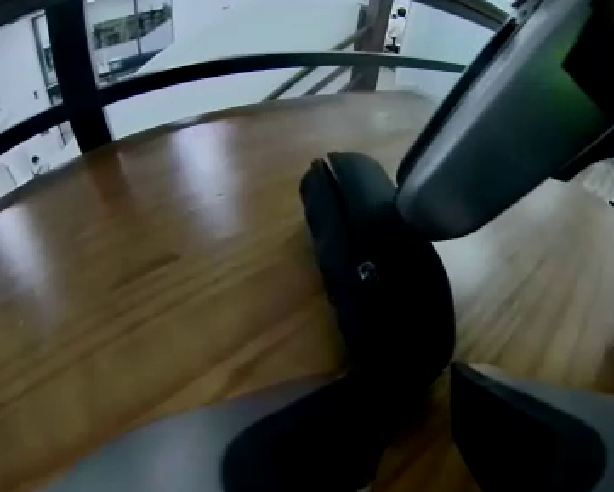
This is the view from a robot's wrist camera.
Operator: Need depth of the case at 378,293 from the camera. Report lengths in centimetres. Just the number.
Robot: 9.6
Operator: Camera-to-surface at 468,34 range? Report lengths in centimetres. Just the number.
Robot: 227.2
